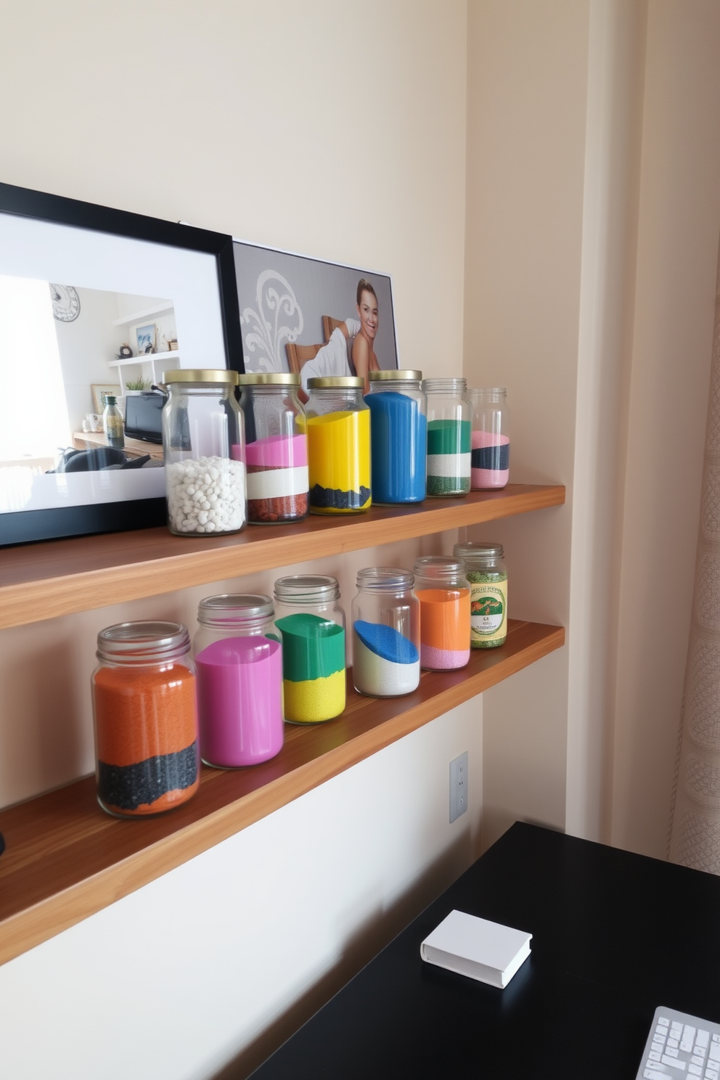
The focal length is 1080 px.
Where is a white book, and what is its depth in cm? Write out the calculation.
Pixel: (477, 948)
Opposite edges: (424, 940), (528, 956)
Span in the image = √((528 - 424)² + (956 - 940)²) = 105 px
Physical span ≈ 10.8 cm
Distance from the camera = focal length × physical span / span in the image = 1080 × 10.8 / 105 = 111.1 cm
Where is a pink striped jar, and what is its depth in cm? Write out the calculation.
Pixel: (489, 438)
Opposite edges: (489, 488), (490, 387)
Span in the image = √((490 - 489)² + (488 - 387)²) = 101 px
Physical span ≈ 11.3 cm
Distance from the camera = focal length × physical span / span in the image = 1080 × 11.3 / 101 = 120.8 cm
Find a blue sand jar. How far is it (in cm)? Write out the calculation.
Pixel: (398, 436)
Opposite edges: (395, 371), (400, 502)
Span in the image = √((400 - 395)² + (502 - 371)²) = 131 px
Physical span ≈ 12.4 cm
Distance from the camera = focal length × physical span / span in the image = 1080 × 12.4 / 131 = 102.2 cm
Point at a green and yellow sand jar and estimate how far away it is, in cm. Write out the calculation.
Pixel: (311, 647)
Opposite edges: (307, 575), (316, 723)
Span in the image = √((316 - 307)² + (723 - 575)²) = 148 px
Physical span ≈ 13.5 cm
Distance from the camera = focal length × physical span / span in the image = 1080 × 13.5 / 148 = 98.5 cm
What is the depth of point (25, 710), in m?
0.86
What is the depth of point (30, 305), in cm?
81.7
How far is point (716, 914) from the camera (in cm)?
117.7
